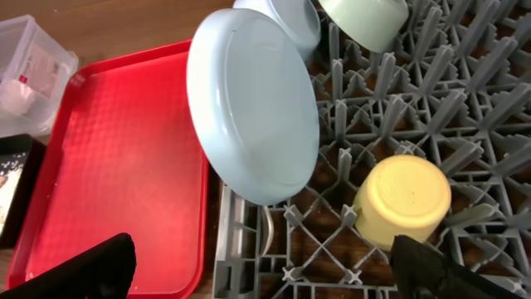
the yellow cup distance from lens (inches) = 7.8
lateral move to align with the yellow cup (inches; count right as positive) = 4.1
